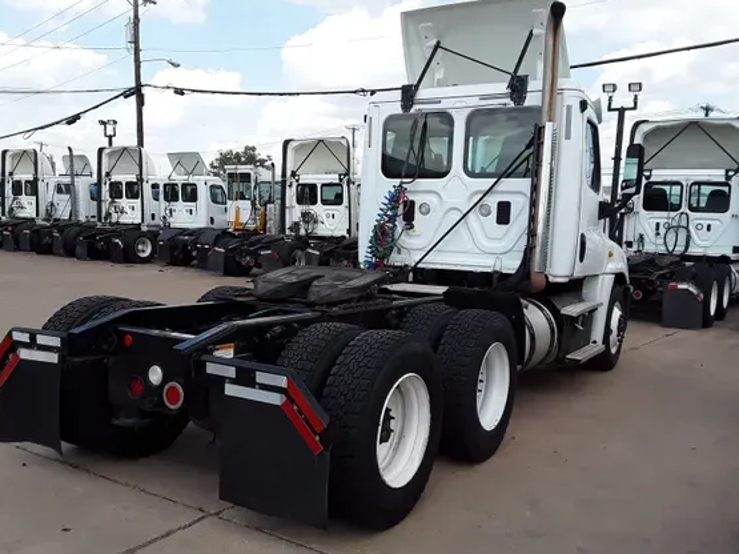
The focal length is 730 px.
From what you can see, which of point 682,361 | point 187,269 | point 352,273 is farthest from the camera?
point 187,269

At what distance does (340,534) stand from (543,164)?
3402 mm

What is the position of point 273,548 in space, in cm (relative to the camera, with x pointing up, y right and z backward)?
(-132, -47, -355)

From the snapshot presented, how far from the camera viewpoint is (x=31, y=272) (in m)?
17.3

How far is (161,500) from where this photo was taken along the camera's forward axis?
4081 millimetres

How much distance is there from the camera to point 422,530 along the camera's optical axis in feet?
12.5

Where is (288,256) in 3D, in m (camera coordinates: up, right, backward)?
(0.49, -1.93, -17.45)

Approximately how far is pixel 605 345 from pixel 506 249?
1950 mm

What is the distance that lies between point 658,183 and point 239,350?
36.3 feet

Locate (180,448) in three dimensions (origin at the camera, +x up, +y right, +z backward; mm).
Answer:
(-1171, -1294, -4987)

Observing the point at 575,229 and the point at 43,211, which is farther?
the point at 43,211

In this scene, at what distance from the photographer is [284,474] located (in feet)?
11.1

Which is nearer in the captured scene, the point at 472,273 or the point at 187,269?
the point at 472,273

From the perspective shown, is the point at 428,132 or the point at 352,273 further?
the point at 428,132

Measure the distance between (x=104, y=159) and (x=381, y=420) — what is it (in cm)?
2144

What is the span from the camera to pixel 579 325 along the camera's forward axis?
6664mm

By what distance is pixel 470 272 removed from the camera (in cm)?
651

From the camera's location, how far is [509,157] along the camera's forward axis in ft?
20.3

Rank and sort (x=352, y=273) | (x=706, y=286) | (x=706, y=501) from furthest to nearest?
(x=706, y=286) > (x=352, y=273) > (x=706, y=501)

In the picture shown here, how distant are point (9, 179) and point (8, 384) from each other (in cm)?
2499

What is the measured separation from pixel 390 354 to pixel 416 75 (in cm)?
383

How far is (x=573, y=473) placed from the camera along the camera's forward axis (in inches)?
186

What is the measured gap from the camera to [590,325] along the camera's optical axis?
23.2ft
